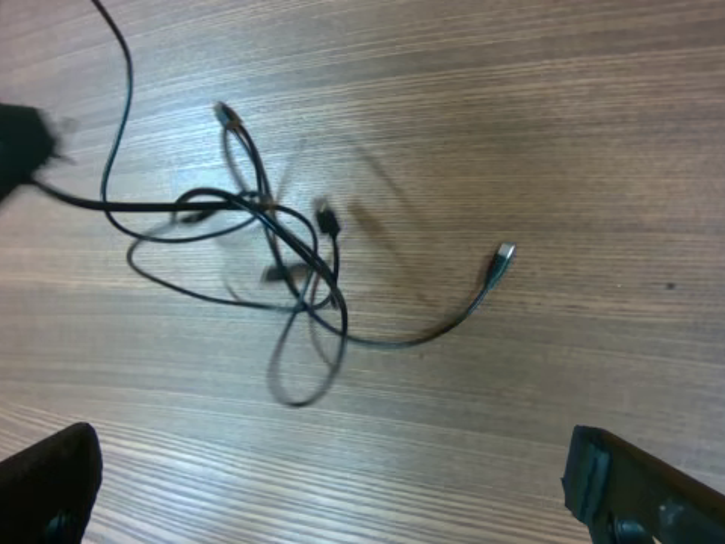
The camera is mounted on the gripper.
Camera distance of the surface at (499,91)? approximately 12 in
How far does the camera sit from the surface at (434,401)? approximately 13 in
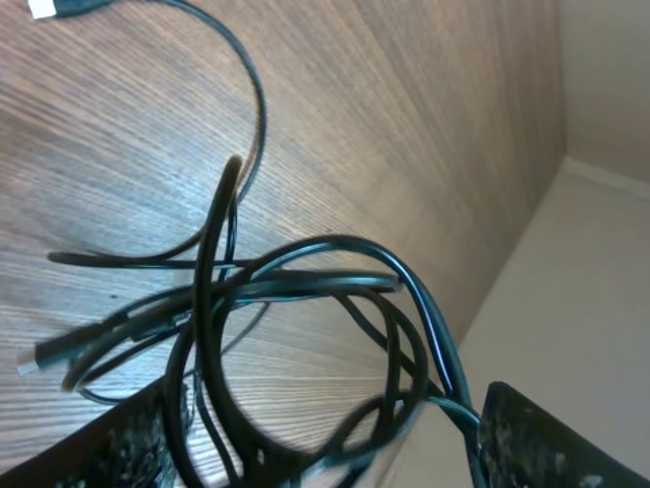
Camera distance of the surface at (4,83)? approximately 7 in
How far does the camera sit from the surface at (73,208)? approximately 8 in
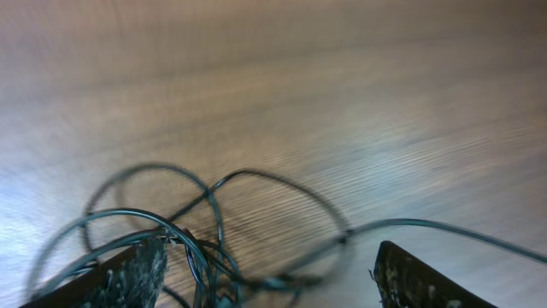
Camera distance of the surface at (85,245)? approximately 7 in
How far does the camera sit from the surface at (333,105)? approximately 10 in
